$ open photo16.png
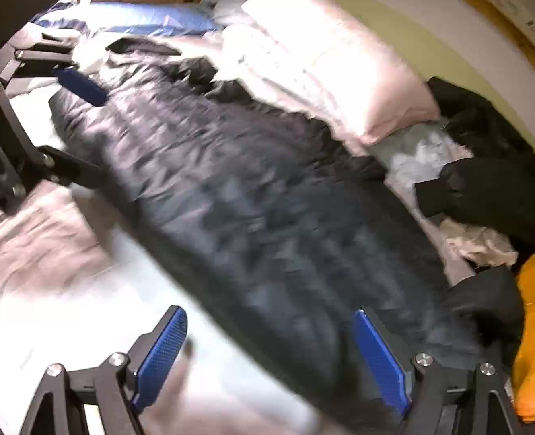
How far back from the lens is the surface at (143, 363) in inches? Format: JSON {"result_in": 2.5}
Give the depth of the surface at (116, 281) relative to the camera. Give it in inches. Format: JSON {"result_in": 5.5}
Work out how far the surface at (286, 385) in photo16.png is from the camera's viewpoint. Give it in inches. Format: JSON {"result_in": 5.4}
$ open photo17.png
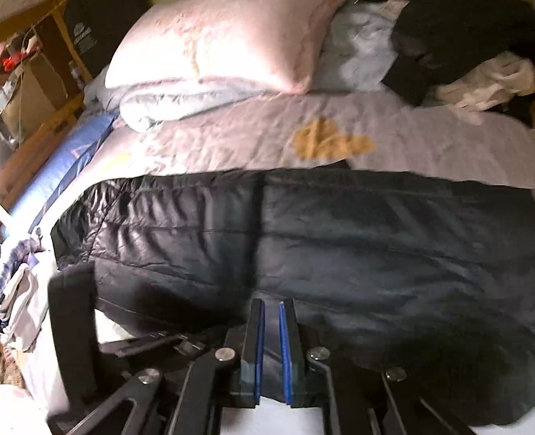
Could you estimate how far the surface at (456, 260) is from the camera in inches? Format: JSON {"result_in": 6.3}
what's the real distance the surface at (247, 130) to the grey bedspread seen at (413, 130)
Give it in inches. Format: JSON {"result_in": 11.7}
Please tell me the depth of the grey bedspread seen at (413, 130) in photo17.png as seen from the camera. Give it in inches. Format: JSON {"result_in": 13.0}
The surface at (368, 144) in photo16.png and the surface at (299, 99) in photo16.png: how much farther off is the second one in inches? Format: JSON {"result_in": 4.0}
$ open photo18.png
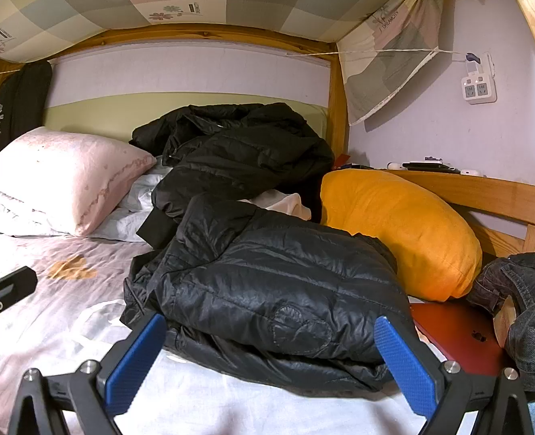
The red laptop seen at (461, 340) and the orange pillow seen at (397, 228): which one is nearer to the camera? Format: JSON {"result": "red laptop"}
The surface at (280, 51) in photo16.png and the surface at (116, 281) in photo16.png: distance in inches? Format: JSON {"result_in": 31.5}
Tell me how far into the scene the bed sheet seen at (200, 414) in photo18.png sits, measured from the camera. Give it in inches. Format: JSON {"result_in": 5.6}
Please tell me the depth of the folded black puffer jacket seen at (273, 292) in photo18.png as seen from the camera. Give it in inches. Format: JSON {"result_in": 7.0}
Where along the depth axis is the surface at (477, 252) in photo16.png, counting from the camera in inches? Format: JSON {"result_in": 19.5}
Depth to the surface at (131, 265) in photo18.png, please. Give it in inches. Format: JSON {"result_in": 9.4}
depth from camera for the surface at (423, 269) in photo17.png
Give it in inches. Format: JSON {"result_in": 6.6}
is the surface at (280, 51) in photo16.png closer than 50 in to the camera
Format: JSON {"result": true}
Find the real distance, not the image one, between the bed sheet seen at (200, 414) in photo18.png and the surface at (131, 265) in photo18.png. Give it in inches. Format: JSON {"result_in": 6.7}
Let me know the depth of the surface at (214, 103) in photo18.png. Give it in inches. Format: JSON {"result_in": 39.6}
